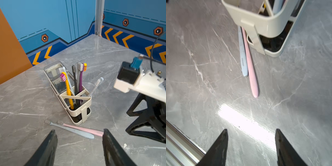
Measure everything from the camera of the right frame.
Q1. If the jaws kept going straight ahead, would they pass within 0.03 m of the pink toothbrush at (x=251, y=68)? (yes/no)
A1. yes

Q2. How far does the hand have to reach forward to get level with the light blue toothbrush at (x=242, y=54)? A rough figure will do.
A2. About 0.16 m along the axis.

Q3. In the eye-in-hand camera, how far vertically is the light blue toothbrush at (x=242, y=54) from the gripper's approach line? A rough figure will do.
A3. You need 0.04 m up.

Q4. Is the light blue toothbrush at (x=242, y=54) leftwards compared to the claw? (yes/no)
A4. yes

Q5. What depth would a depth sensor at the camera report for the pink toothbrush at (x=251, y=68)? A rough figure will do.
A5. About 0.21 m.

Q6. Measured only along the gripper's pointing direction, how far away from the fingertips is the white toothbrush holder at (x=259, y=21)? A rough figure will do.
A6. Looks like 0.06 m.

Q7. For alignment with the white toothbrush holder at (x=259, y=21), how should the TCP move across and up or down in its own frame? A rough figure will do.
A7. That's 0.01 m right and 0.10 m up.

